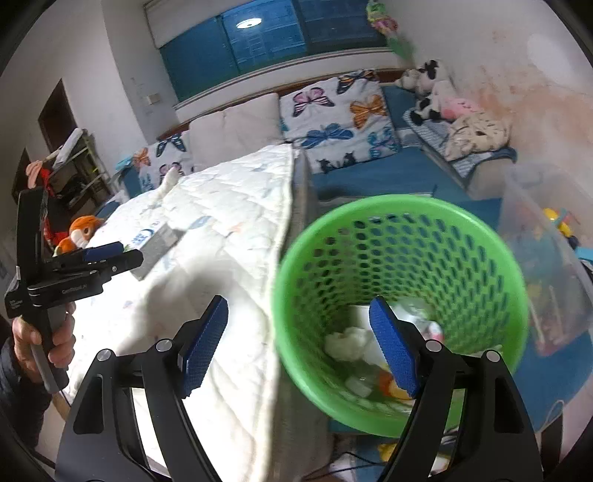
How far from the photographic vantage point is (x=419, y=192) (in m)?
0.778

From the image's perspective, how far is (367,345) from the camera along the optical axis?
0.298 meters

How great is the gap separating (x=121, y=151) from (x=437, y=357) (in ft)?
7.297

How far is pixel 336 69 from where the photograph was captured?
1.477 meters

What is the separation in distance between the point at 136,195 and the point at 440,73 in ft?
7.217

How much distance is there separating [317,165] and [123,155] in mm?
1679

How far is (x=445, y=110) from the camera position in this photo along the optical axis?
75.6 centimetres

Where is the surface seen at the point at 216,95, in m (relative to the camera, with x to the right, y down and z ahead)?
(-0.737, -1.294, 1.674)

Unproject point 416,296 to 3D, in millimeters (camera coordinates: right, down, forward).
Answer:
(212, 102, 361)

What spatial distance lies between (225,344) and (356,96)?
1.169 meters

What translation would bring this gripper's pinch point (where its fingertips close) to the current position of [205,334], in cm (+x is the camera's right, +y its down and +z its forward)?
(-4.0, 0.4, -4.5)

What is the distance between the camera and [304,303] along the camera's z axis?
25.0 centimetres

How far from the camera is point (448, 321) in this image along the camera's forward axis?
293mm

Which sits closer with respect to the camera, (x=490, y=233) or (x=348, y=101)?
(x=490, y=233)

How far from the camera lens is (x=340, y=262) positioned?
31.1cm

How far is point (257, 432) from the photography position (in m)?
0.126

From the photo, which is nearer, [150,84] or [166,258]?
[166,258]

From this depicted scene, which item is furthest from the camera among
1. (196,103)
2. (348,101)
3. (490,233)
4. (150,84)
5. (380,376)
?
(196,103)

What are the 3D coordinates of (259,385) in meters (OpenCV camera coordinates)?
(-0.032, 0.121, 0.159)

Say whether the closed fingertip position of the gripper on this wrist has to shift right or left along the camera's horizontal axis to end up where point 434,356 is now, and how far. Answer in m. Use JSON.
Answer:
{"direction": "right", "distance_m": 0.048}

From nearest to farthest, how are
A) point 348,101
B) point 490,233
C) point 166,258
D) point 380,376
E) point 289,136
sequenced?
point 490,233, point 380,376, point 166,258, point 348,101, point 289,136

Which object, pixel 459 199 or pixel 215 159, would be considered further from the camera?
pixel 215 159

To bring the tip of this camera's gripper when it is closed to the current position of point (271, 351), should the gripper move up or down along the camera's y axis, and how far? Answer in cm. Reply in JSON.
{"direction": "down", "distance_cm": 6.1}

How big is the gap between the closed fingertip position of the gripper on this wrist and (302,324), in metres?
0.116

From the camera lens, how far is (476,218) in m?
0.217

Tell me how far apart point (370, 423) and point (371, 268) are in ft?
0.832

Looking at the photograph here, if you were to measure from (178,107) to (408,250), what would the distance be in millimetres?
2336
